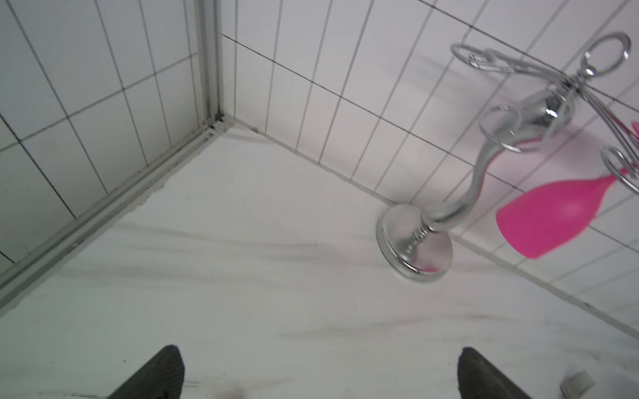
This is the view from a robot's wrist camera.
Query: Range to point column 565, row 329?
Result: The camera is separated from point column 565, row 329 by 46.2 cm.
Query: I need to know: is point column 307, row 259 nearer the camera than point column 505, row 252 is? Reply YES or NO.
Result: YES
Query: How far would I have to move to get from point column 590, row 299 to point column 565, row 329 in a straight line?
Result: Point column 590, row 299 and point column 565, row 329 are 11.8 cm apart.
